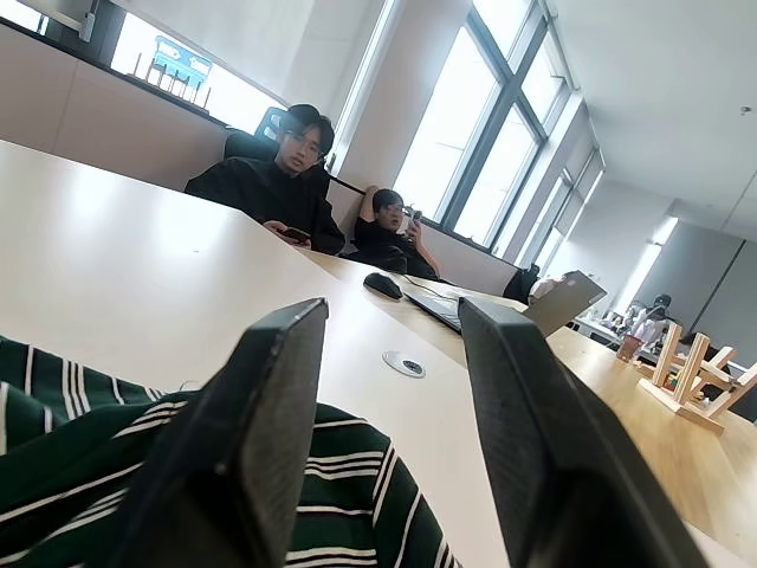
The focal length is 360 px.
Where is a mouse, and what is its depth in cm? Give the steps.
Pixel: (381, 285)
Endpoints: (366, 277), (403, 294)
Size in the image = √((403 - 366)² + (294 - 277)²) = 41 px
Physical size ≈ 10.0 cm
Distance from the camera = focal length × physical size / size in the image = 360 × 10.0 / 41 = 87.8 cm
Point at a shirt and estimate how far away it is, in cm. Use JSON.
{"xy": [83, 450], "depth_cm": 15.9}
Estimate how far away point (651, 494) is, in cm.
4.9
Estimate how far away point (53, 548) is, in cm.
13.0
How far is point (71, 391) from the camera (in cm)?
19.7
